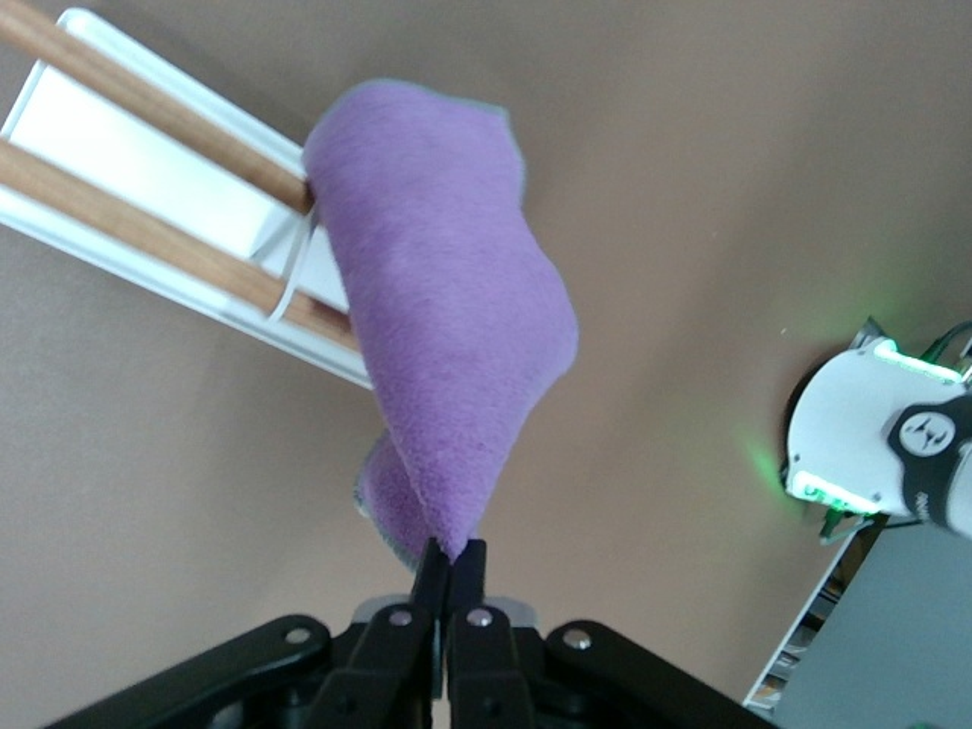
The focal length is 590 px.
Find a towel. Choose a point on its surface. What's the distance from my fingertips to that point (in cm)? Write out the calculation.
Where the fingertips would meet: at (453, 593), depth ≈ 16.4 cm
Towel: at (463, 319), depth ≈ 17.1 cm
Ahead = object depth − fingertip depth = 17.1 − 16.4 = 0.7 cm
Right of the fingertips ≈ 0.3 cm
Down from the fingertips ≈ -7.7 cm
Distance = √(ahead² + right² + down²) = √(0.7² + 0.3² + (-7.7)²) = 7.7 cm
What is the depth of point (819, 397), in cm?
57.0
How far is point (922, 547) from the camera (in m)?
0.651
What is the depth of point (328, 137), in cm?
21.1
